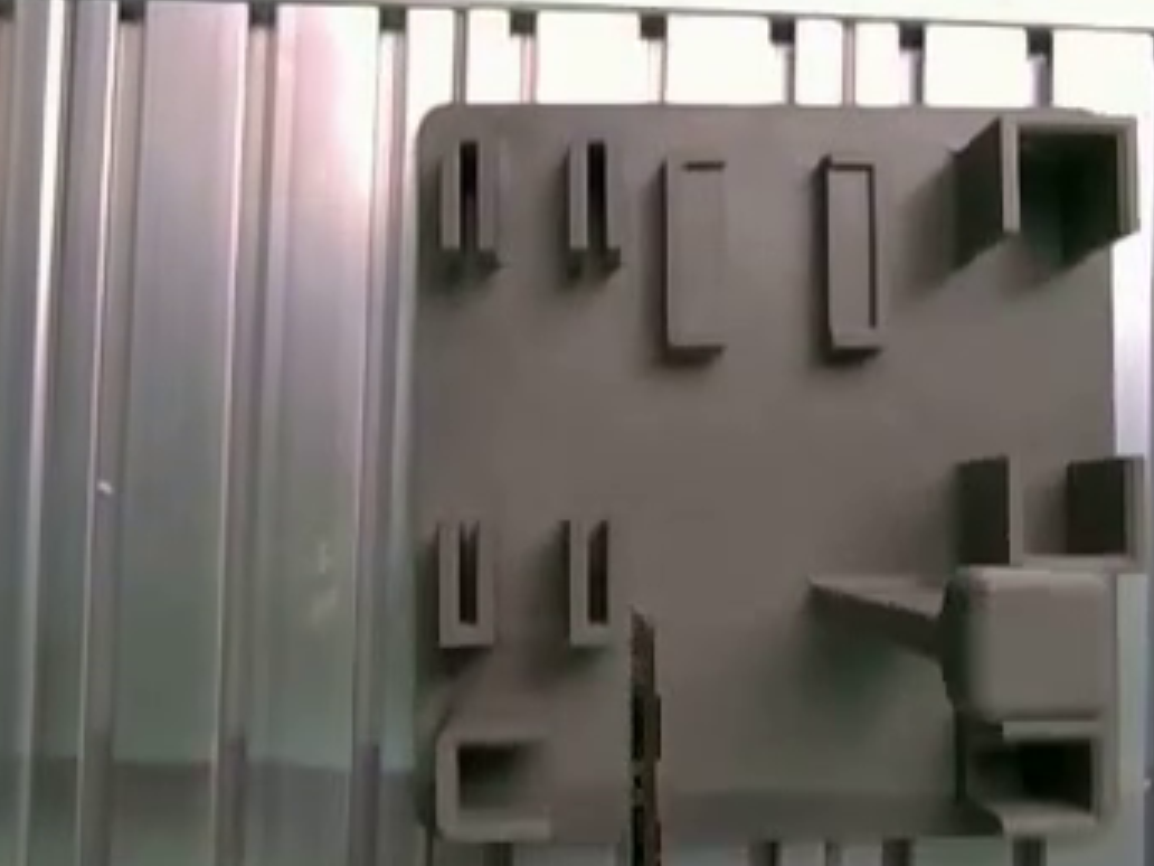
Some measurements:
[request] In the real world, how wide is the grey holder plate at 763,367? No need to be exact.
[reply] 20 cm
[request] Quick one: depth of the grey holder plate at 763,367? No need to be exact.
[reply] 39 cm
